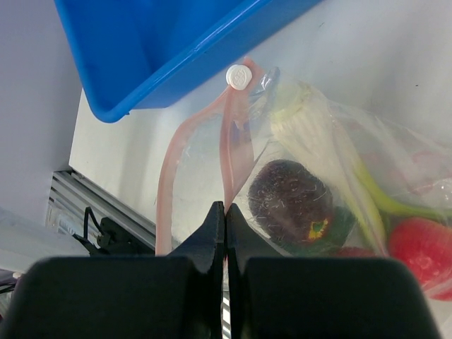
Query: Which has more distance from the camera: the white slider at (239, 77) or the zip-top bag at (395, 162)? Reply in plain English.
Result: My answer is the zip-top bag.
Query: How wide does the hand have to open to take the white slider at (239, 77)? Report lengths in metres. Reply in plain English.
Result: Roughly 0.016 m.
